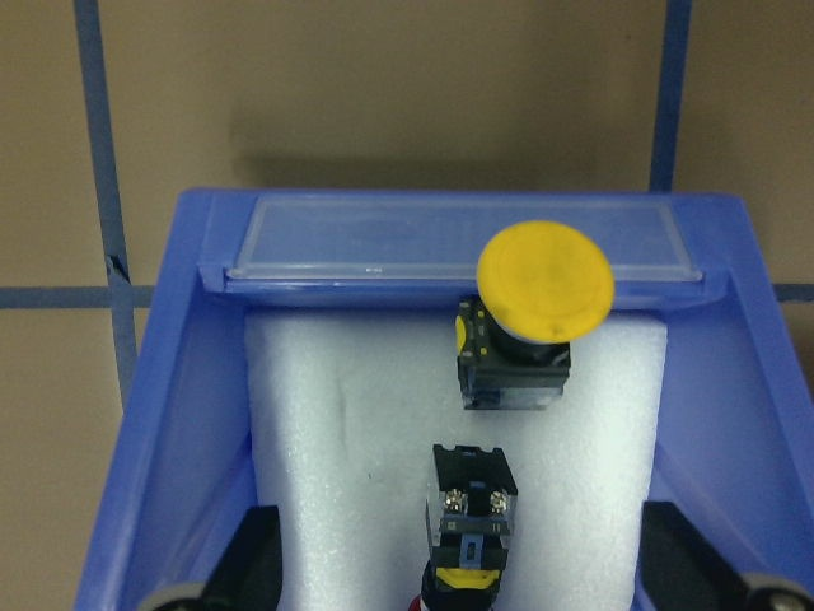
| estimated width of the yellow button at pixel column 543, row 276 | 0.037 m |
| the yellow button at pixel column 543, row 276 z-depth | 0.163 m |
